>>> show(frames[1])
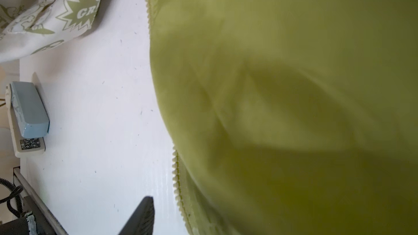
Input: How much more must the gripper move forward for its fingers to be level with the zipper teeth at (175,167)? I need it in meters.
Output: 0.032 m
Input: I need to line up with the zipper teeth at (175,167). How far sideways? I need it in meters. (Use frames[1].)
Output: left: 0.012 m
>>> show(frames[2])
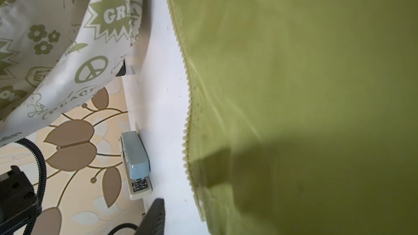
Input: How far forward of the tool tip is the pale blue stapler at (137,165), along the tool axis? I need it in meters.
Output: 0.185 m
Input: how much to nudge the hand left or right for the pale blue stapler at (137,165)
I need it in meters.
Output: left: 0.097 m
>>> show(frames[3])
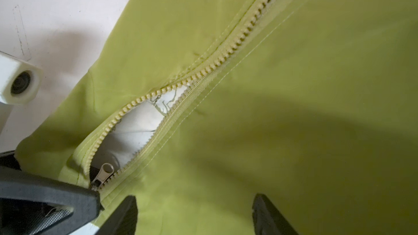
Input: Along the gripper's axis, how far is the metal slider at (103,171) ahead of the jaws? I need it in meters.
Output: 0.065 m
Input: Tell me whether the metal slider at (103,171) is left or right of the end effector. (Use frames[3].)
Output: left
